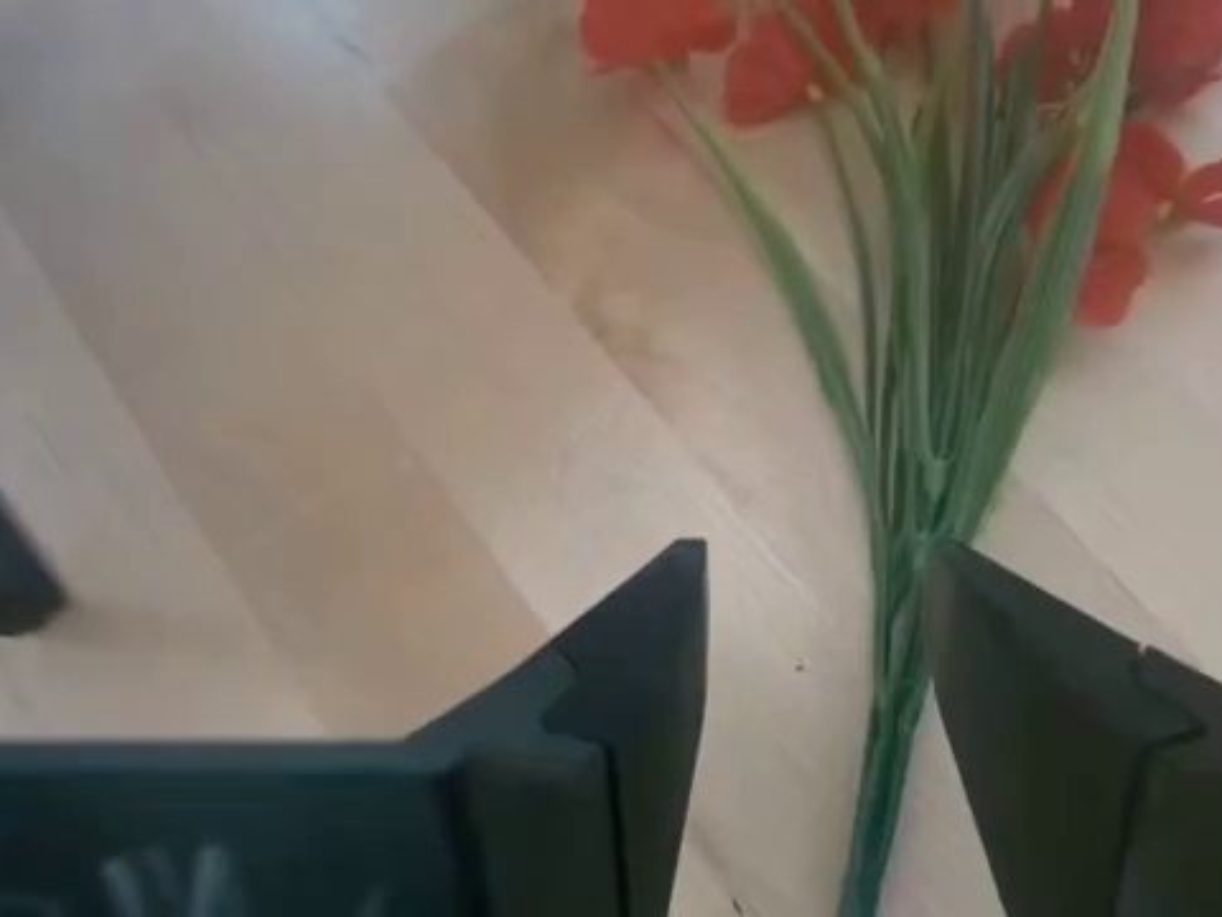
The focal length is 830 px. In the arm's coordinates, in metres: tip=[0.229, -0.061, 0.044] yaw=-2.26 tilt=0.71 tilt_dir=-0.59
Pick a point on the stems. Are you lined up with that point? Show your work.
Stems: pixel (892, 739)
Going straight down, the gripper lands at: (807, 650)
Gap right in the image ≈ 0.016 m
Gap up in the image ≈ -0.018 m
Image right, in the arm's axes = (cos(yaw), sin(yaw)) = (cos(-2.26), sin(-2.26)) = (-0.636, -0.772)
Image up, in the arm's axes = (-sin(yaw), cos(yaw)) = (0.772, -0.636)
Move = gap right * image right + gap up * image up = 0.016 * (-0.636, -0.772) + (-0.018) * (0.772, -0.636) = (-0.024, -0.001) m
Goal = tip + move = (0.229, -0.061) + (-0.024, -0.001) = (0.205, -0.062) m
Distance to move = sqrt((-0.024)^2 + (-0.001)^2) = 0.024 m
Lined up (within 0.02 m)? 0.024 >= 0.02, so no
